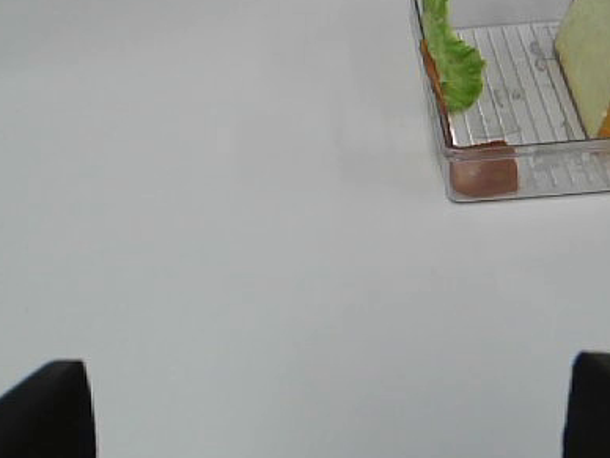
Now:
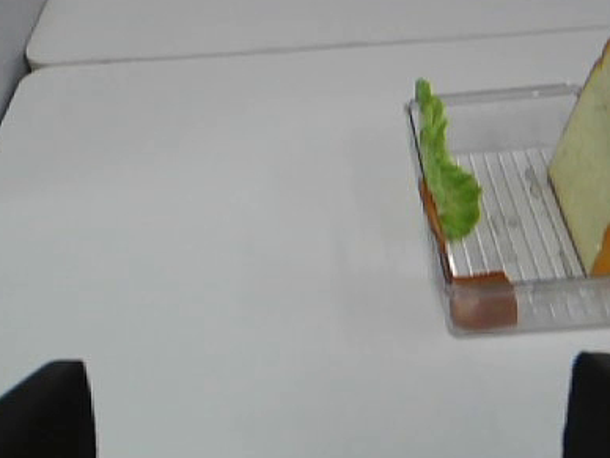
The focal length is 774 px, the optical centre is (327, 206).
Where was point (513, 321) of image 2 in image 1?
[514, 188]
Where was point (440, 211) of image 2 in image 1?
[442, 79]
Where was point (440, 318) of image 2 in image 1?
[441, 187]
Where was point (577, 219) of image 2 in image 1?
[583, 88]
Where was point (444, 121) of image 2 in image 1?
out of view
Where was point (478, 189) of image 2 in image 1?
[482, 63]
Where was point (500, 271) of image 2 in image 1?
[502, 140]
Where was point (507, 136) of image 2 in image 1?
[512, 7]
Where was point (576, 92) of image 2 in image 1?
out of view
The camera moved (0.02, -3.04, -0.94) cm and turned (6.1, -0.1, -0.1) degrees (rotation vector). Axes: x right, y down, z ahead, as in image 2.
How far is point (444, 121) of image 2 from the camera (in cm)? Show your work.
In image 1: out of view, so can't triangulate
Estimated depth ~ 55.0 cm
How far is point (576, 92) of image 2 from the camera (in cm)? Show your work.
In image 1: out of view, so can't triangulate
Estimated depth ~ 58.1 cm
